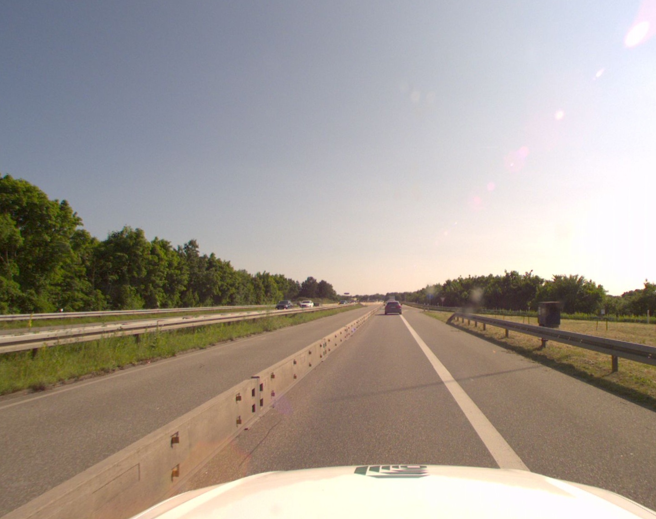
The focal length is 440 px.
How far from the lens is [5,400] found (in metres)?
7.80

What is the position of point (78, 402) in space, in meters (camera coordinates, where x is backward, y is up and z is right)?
(-7.43, -2.25, -3.88)

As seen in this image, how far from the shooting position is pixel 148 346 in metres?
13.3

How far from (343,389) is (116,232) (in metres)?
46.9

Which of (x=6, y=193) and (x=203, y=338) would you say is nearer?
(x=203, y=338)

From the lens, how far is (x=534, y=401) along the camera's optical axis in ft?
19.9

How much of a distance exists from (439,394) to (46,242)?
36928 millimetres

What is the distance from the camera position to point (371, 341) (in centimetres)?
1621

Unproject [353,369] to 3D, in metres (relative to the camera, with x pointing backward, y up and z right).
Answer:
(-9.46, -2.37, 0.61)

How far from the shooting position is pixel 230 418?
15.8ft

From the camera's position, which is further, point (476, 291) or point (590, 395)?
point (476, 291)

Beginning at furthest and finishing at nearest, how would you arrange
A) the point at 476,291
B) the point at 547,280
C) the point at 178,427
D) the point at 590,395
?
the point at 476,291, the point at 547,280, the point at 590,395, the point at 178,427

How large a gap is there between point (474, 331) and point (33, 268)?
34493 millimetres

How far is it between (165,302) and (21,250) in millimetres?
17259

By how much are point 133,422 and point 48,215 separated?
106 ft

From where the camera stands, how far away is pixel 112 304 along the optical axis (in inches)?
1784

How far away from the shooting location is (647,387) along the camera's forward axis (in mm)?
6477

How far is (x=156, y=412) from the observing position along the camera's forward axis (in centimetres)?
640

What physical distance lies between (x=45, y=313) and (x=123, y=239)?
13330mm

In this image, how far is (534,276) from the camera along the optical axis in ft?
194

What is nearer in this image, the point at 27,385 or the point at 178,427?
the point at 178,427

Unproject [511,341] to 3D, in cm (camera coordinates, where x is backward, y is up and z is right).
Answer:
(-1398, -269, 616)

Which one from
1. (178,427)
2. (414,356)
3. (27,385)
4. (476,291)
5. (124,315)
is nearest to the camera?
(178,427)
